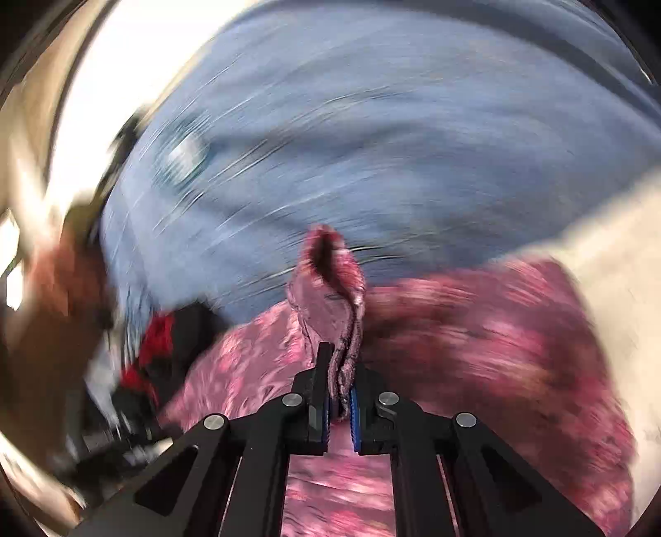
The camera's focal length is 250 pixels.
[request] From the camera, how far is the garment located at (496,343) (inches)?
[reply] 6
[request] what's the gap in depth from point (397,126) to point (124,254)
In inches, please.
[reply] 8
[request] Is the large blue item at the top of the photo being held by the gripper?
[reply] No, it isn't
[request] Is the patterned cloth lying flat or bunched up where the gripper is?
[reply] Bunched up
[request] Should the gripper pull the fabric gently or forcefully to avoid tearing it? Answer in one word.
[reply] Gently
